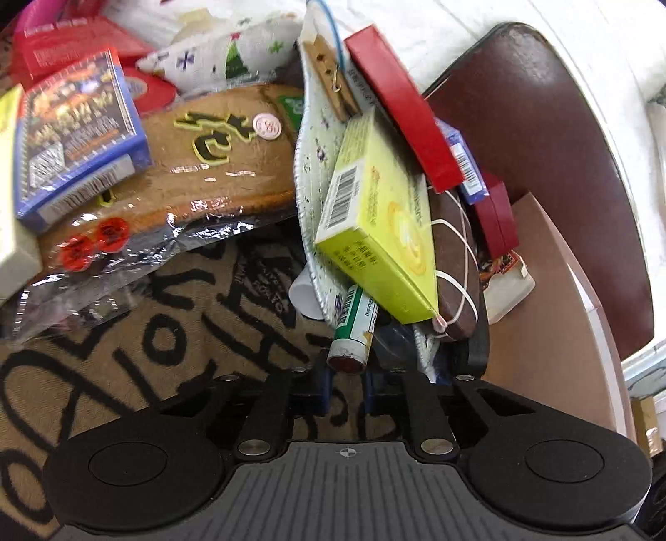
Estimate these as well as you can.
1. quick check: the point at (470, 174) or the point at (460, 281) closer to cam? Format: JSON
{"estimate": "point at (460, 281)"}
2. how far away is the point at (252, 522) from the camera in this shot
In meters, please. Format: JSON
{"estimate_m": 0.039}
3. Guess how far the point at (211, 100) is from the lens. In meters, please. Format: JSON
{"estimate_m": 0.127}
4. Guess how far the point at (373, 264) is from the lens. In meters, please. Format: JSON
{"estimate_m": 0.114}
5. The point at (388, 58) — depth, in meters? Format: JSON
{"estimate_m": 0.124}
6. Depth reading at the point at (277, 410), in meters? Format: JSON
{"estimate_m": 0.075}
7. Can you estimate how far the point at (373, 264) is from the point at (460, 281), in meters? Format: JSON
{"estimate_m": 0.073}
